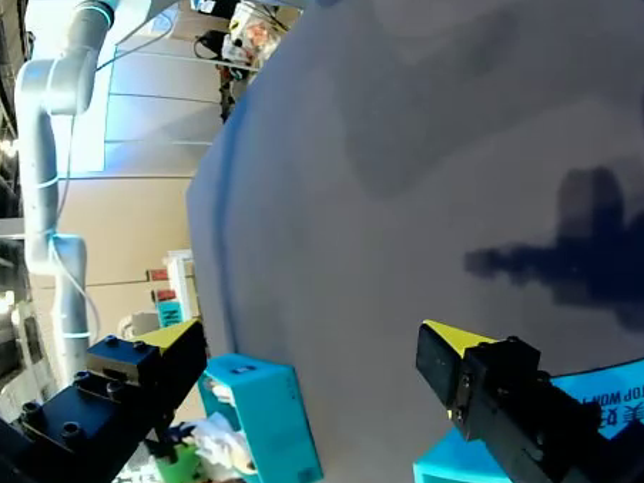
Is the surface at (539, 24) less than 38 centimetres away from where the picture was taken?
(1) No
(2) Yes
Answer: 2
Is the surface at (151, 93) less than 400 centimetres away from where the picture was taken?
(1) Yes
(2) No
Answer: 1
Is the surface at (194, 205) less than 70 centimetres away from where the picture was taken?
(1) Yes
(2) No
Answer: 2
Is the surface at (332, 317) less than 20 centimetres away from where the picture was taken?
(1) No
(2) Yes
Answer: 1
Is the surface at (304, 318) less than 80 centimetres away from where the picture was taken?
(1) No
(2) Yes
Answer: 2
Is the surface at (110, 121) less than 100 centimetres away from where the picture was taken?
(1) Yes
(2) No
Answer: 2
